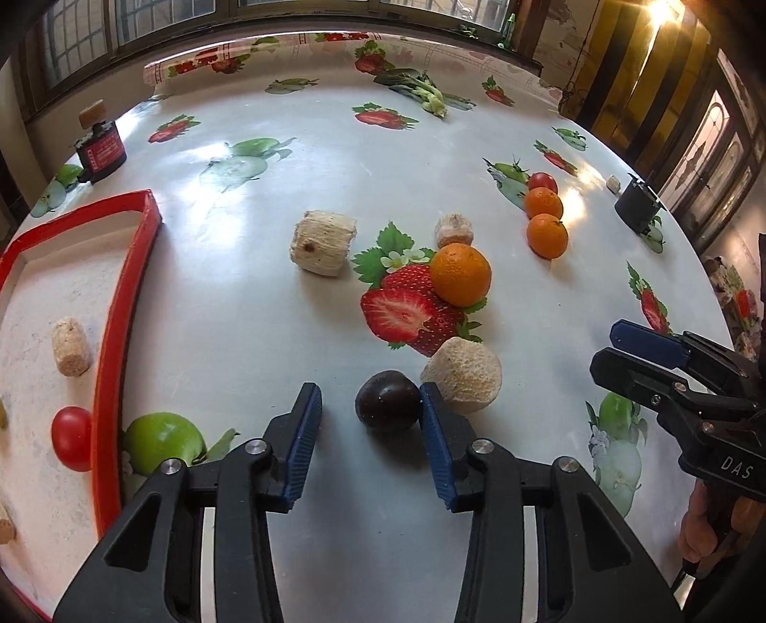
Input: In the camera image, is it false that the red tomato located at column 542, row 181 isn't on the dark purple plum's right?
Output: yes
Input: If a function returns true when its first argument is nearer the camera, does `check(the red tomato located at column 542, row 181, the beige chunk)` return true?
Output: no
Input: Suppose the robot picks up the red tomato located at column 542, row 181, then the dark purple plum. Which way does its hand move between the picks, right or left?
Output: left
